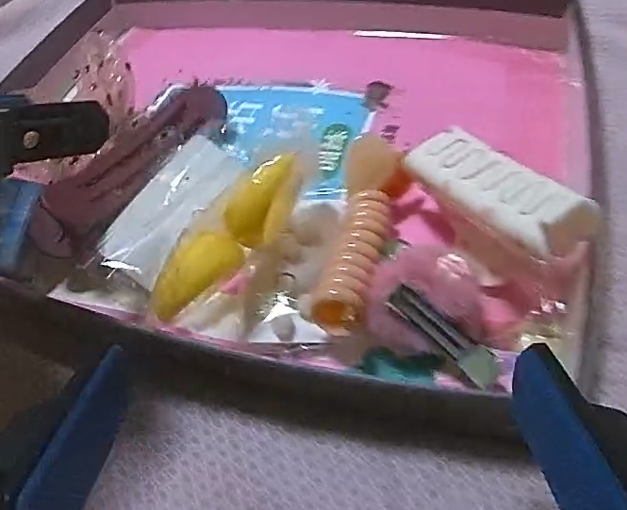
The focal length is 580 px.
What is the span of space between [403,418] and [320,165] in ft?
0.408

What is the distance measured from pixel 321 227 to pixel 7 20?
33.5 centimetres

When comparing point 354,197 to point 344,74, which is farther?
point 344,74

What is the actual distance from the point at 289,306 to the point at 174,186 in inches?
3.00

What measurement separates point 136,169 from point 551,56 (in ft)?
0.734

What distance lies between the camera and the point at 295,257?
0.210m

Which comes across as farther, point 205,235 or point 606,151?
point 606,151

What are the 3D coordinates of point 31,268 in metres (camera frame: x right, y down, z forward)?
(-0.118, 0.008, 0.224)

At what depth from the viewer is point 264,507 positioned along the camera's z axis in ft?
0.563

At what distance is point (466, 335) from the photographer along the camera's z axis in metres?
0.178

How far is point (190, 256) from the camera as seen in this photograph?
18.4cm

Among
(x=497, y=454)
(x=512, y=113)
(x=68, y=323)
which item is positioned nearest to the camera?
(x=497, y=454)

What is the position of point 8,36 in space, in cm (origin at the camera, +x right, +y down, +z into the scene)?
(-23.6, -16.2, 37.7)

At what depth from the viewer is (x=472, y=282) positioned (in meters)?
0.177

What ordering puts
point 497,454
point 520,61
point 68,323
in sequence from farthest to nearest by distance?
point 520,61 → point 68,323 → point 497,454

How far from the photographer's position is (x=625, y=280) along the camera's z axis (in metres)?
0.197

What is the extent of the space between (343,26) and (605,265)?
206mm

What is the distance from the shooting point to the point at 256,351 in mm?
196

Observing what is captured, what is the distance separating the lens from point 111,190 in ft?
0.760

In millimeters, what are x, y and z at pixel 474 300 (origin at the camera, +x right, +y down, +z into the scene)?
(50, 15, 177)

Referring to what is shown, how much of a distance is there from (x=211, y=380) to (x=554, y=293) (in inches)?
4.93

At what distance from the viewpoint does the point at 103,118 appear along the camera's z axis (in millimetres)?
193
